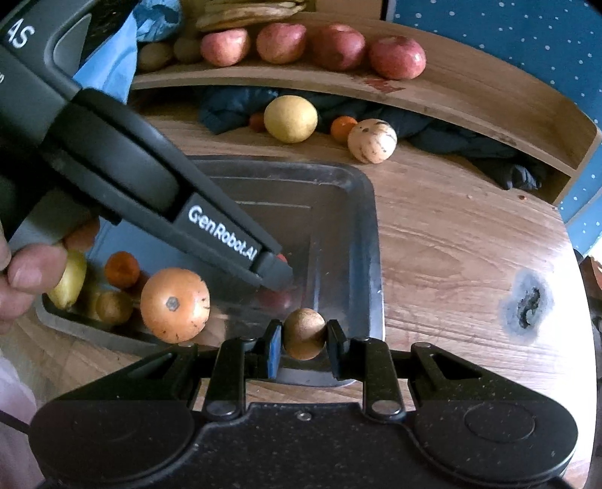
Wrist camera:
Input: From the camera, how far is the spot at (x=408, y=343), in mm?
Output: It's roughly 180 mm from the lens.
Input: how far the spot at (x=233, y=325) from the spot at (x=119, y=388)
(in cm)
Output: Straight line: 13.3 cm.
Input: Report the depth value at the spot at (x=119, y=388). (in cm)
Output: The camera is 5.4 cm from the spot at (x=119, y=388).
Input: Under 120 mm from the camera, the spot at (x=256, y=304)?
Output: no
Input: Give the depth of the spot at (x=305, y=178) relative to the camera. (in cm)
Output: It's about 26.4 cm away.
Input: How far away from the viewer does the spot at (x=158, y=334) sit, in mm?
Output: About 151 mm.
